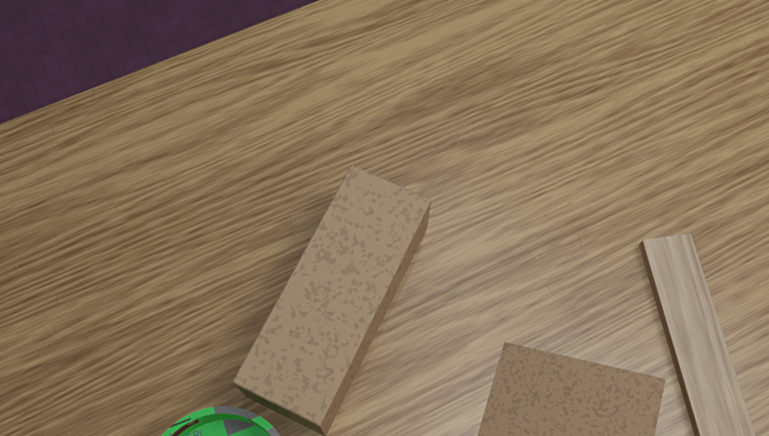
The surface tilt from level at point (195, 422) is 86 deg.
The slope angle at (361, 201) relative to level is 0 deg.
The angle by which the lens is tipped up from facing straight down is 23 deg.
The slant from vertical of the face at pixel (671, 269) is 90 deg.
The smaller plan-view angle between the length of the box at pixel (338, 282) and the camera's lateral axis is 65 deg.
